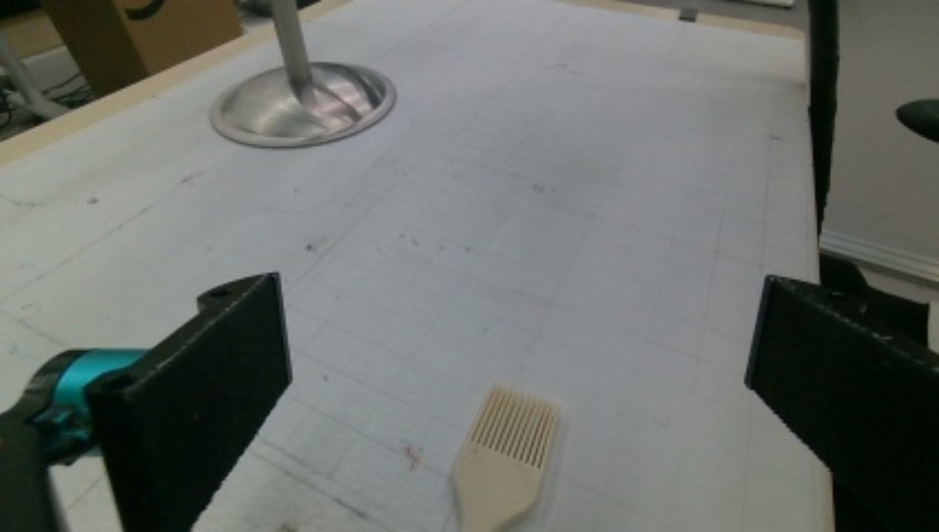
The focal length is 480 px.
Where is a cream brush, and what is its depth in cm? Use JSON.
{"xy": [503, 455], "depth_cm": 18.1}
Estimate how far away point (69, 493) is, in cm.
17.6
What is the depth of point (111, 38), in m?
1.461
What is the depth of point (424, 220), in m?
0.289
